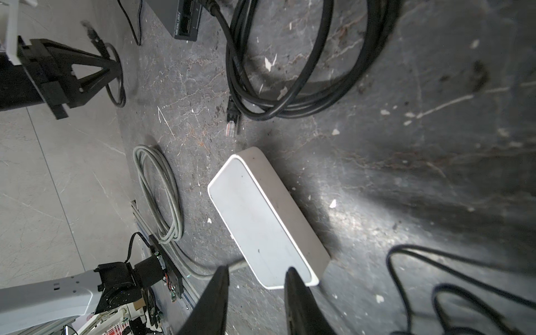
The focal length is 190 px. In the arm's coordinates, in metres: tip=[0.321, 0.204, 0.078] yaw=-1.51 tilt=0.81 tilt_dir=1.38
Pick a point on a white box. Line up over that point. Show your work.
White box: pixel (274, 236)
Where the gripper would land: (318, 221)
Error right in the picture ≈ -0.023 m
Error up in the picture ≈ -0.011 m
Picture right, in the arm's axes = (cos(yaw), sin(yaw)) = (cos(-1.51), sin(-1.51)) = (0.061, -0.998)
Picture up, in the arm's axes = (-sin(yaw), cos(yaw)) = (0.998, 0.061)
Move = error right × picture right + error up × picture up = -0.023 × (0.061, -0.998) + (-0.011) × (0.998, 0.061) = (-0.012, 0.022) m
Goal = tip + move = (0.321, 0.204) + (-0.012, 0.022) = (0.309, 0.226) m
Distance to move = √((-0.012)² + 0.022²) = 0.025 m
Already lined up (within 0.02 m)? 0.025 ≥ 0.02, so no
